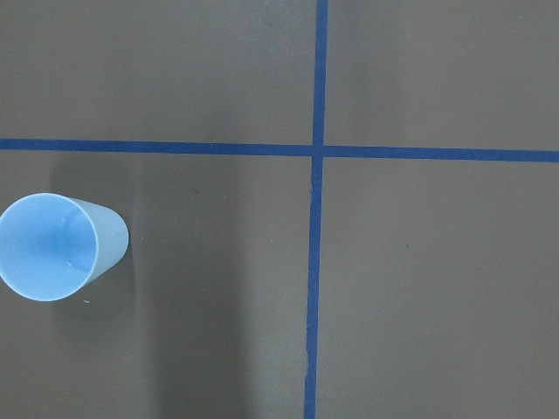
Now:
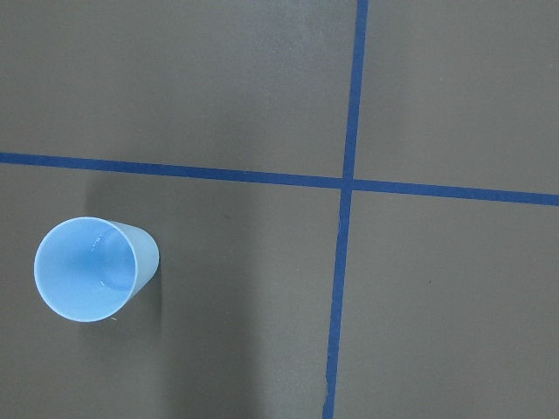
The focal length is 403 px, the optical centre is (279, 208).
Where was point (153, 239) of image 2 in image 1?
[121, 218]
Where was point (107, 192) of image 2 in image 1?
[72, 172]
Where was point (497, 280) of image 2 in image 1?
[475, 241]
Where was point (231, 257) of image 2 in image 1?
[202, 233]
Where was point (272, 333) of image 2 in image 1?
[249, 307]
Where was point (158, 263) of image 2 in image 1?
[128, 242]
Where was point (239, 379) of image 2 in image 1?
[218, 356]
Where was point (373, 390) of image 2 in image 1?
[355, 360]
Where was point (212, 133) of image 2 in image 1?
[176, 106]
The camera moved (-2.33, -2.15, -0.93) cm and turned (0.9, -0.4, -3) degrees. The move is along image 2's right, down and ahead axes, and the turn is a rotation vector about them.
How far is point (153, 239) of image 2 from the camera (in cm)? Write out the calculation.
Same point in image 1: (121, 218)
Lens distortion: small
With the camera's turn undone = (121, 218) rotated by (-0.9, 0.4, 3) degrees = (124, 216)
Disparity in x = 124 - 153 = -29 px
Pixels from centre = 124 - 279 = -155 px
Depth = (focal length × move right - pixels from centre × move ahead) / disparity = (403 × (-2.33) - (-155) × (-0.93)) / (-29) = (-938.99 - 144.15) / (-29) = -1083.14 / (-29) = 37.3 cm
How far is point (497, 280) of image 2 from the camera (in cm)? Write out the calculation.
Same point in image 1: (475, 241)
Lens distortion: small
With the camera's turn undone = (475, 241) rotated by (-0.9, 0.4, 3) degrees = (477, 258)
Disparity in y = 258 - 280 = -22 px
Pixels from centre = 258 - 208 = 50 px
Depth = (focal length × move down - pixels from centre × move ahead) / disparity = (403 × (-2.15) - 50 × (-0.93)) / (-22) = (-866.45 - (-46.5)) / (-22) = -819.95 / (-22) = 37.3 cm
